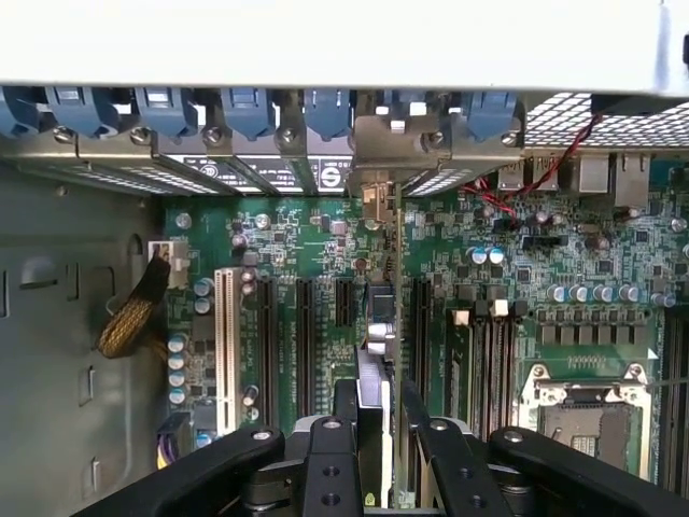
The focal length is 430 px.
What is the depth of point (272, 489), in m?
0.09
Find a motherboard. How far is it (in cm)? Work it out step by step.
Location: (536, 307)
Edges: (168, 320), (665, 320)
Span in pixels = 665 − 168 = 497 px
Physical span ≈ 27.4 cm
Distance = focal length × physical span ÷ span in pixels = 430 × 27.4 ÷ 497 = 23.7 cm
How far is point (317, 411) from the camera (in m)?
0.23
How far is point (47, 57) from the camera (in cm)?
7.1
